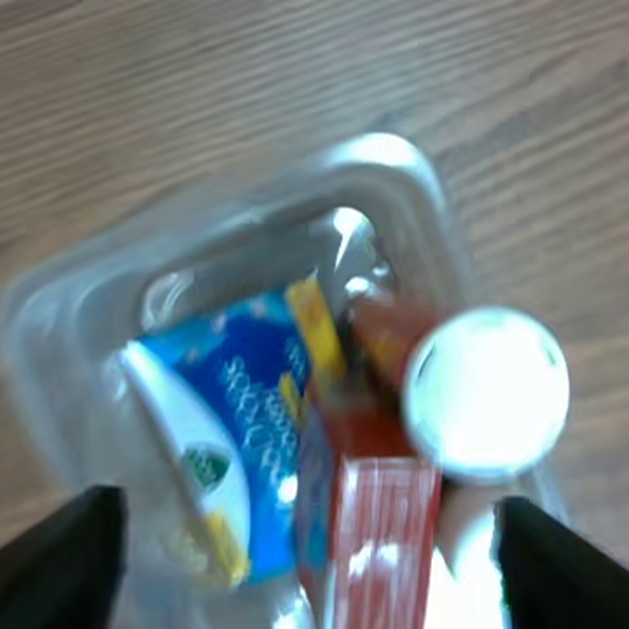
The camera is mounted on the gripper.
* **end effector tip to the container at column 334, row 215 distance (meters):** 0.17
